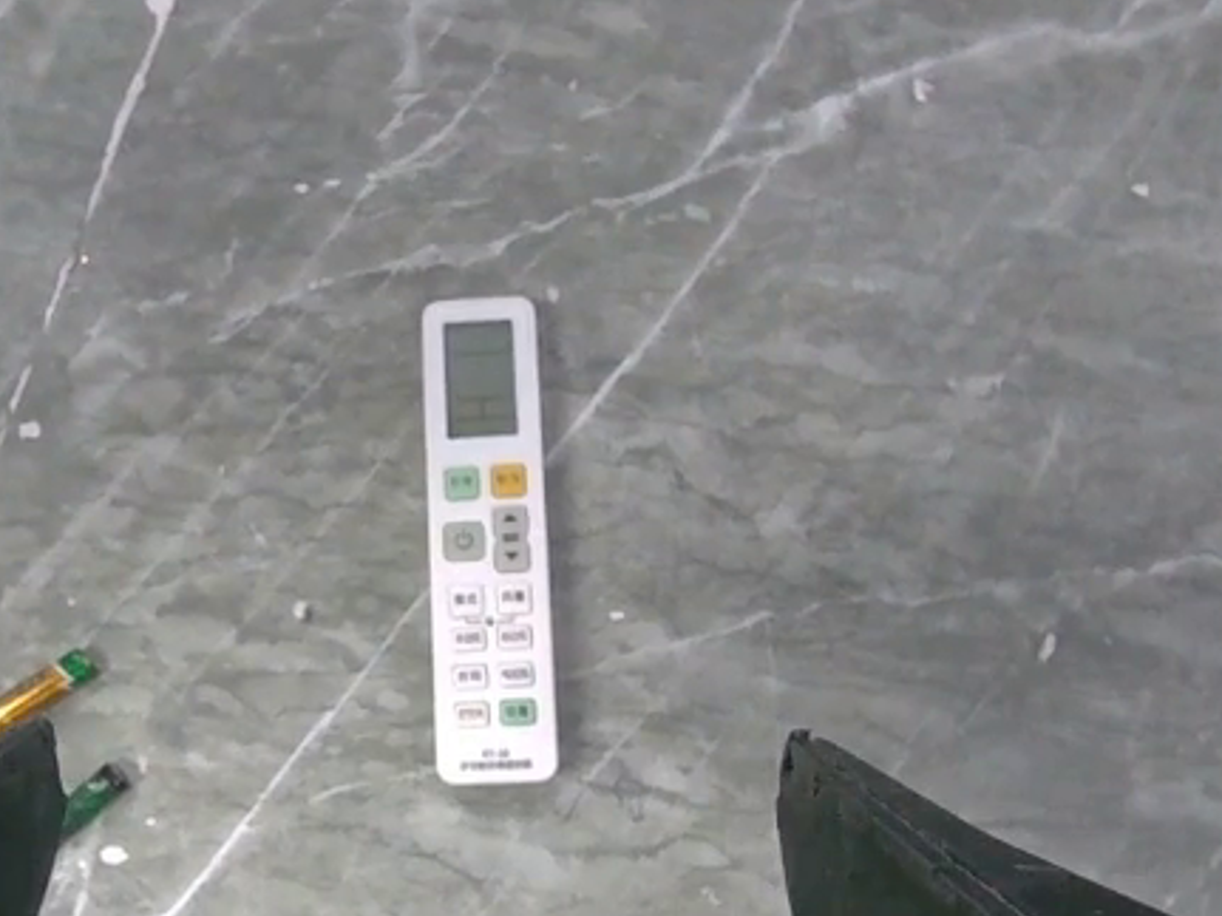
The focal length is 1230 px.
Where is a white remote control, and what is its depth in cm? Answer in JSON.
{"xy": [491, 571], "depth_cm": 36.6}
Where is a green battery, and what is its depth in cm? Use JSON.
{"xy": [106, 784], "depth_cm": 37.8}
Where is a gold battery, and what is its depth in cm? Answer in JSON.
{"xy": [63, 676], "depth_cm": 38.2}
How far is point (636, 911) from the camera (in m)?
0.36
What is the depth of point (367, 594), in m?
0.39
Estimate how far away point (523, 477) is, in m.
0.37
